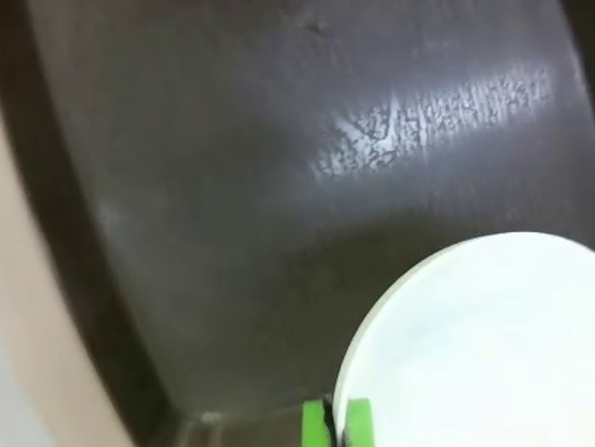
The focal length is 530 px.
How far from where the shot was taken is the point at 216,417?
0.802 ft

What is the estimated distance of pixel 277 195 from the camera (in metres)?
0.23

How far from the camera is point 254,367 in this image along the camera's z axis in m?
0.24

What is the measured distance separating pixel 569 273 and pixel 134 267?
178 mm

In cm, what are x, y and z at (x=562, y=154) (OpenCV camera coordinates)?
(13.3, -3.5, 24.1)

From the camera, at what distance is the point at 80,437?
24.4cm

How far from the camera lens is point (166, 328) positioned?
23.5 cm

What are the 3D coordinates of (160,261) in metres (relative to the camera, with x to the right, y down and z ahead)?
(-0.061, 0.017, 0.229)

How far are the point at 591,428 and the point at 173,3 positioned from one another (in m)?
0.23

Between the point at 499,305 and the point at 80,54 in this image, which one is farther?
the point at 80,54

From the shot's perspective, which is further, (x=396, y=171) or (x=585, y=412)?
(x=396, y=171)

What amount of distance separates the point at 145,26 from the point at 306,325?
151mm

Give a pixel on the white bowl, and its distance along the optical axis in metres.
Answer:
[507,366], 0.159 metres

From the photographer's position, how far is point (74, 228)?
0.22 meters

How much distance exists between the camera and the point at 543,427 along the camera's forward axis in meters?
0.16

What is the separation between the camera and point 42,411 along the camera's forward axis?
0.787ft

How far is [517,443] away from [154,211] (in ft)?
0.57
